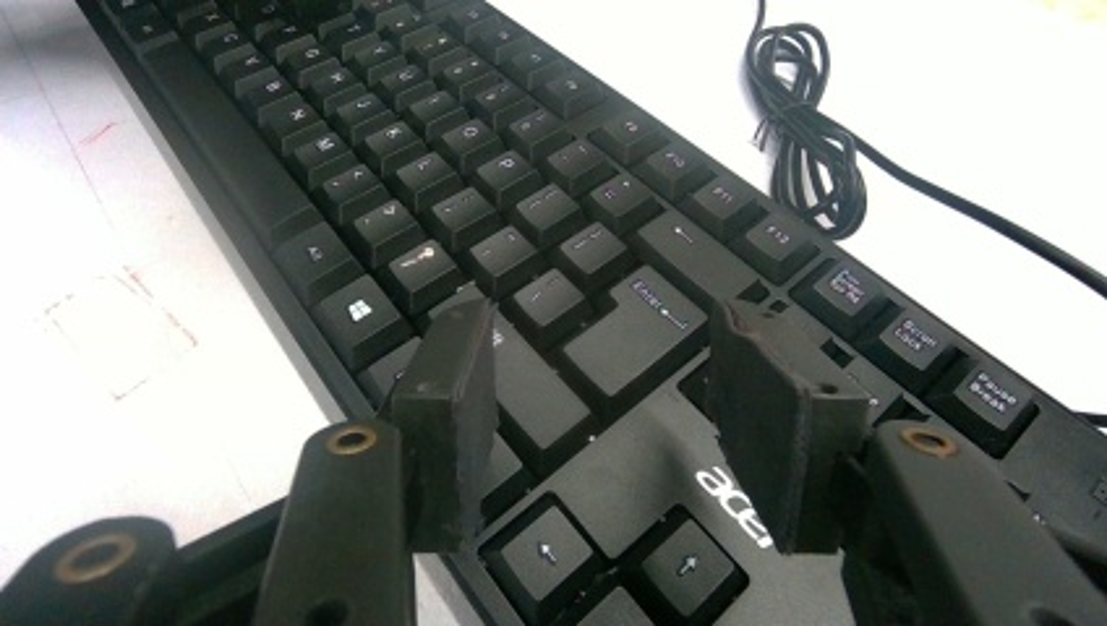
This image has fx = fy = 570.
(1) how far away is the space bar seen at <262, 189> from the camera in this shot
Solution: 0.16 meters.
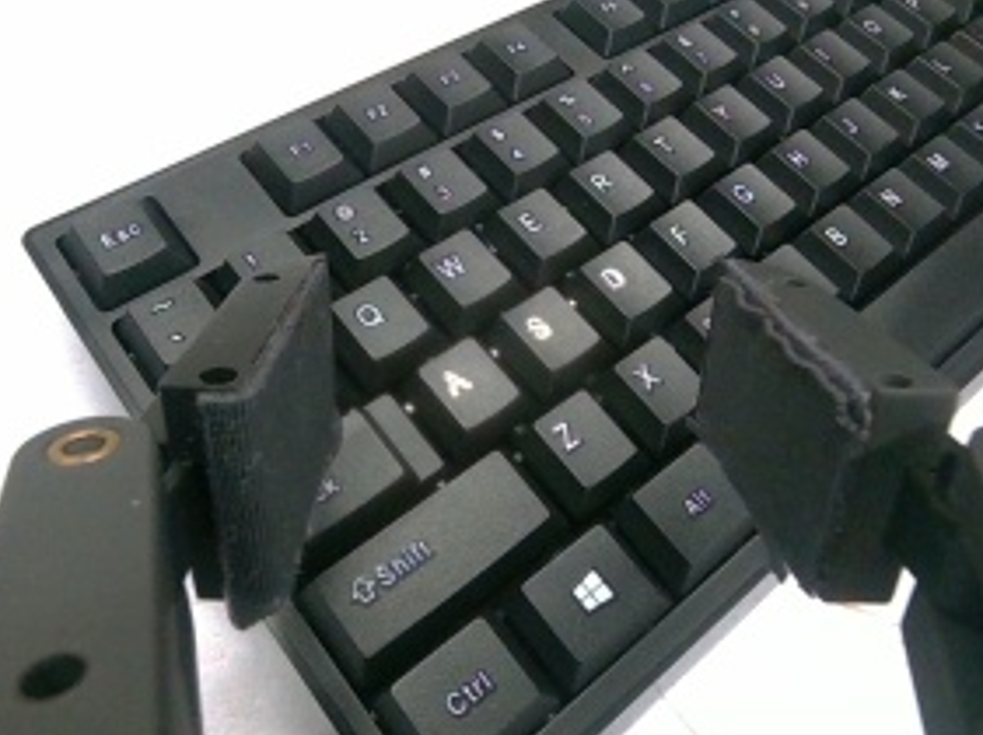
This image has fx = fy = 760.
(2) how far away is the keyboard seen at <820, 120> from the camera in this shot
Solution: 0.17 meters.
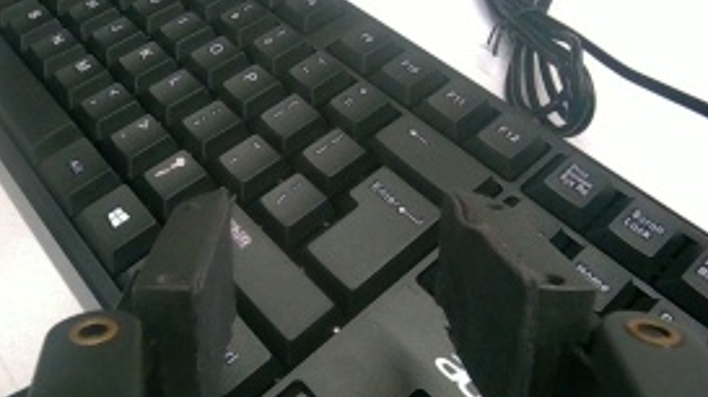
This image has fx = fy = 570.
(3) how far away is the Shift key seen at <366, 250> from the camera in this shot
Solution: 0.14 meters.
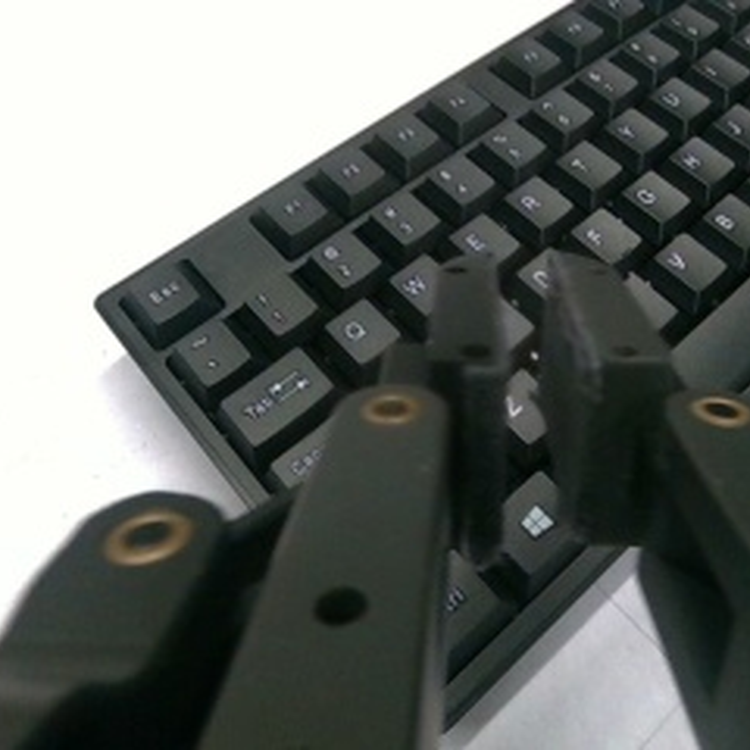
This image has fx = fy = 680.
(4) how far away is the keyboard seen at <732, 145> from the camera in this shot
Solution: 0.18 meters.
